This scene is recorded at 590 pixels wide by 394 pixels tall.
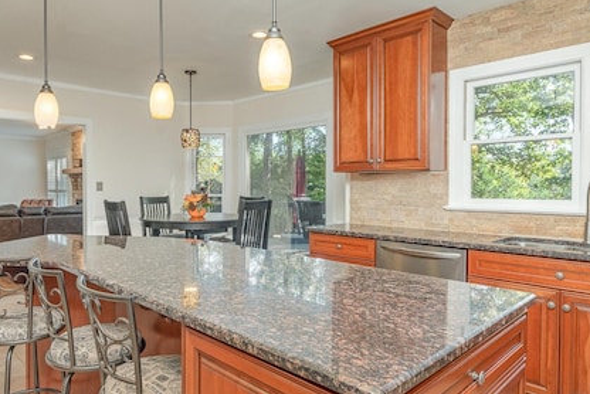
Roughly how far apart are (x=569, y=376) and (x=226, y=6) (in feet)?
9.75

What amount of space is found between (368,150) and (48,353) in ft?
8.29

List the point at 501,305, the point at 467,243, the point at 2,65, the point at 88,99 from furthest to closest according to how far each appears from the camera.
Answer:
the point at 88,99
the point at 2,65
the point at 467,243
the point at 501,305

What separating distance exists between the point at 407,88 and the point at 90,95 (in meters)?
3.79

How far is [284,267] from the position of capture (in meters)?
1.79

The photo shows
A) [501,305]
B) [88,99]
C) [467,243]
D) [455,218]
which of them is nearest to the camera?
[501,305]

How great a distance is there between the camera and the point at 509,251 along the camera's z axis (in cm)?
245

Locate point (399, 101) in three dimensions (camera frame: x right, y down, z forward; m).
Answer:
(0.74, -0.69, 3.17)

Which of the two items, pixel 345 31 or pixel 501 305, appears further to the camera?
pixel 345 31

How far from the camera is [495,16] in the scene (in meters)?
3.09

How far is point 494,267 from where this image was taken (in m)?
2.50

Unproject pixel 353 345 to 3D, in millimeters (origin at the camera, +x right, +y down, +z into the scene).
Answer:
(124, 319, 916)

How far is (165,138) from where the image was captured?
223 inches

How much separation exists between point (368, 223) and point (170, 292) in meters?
2.64

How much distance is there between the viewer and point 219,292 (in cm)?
133

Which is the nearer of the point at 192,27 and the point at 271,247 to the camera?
the point at 192,27

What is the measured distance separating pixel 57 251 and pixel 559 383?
2.71 metres

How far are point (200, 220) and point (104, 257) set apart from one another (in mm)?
1937

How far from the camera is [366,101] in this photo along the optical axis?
3.33m

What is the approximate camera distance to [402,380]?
760 mm

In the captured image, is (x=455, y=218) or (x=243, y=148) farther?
(x=243, y=148)

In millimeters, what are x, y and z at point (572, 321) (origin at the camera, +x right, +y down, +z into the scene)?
(1398, 634, 2267)

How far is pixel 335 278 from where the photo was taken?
5.22 ft
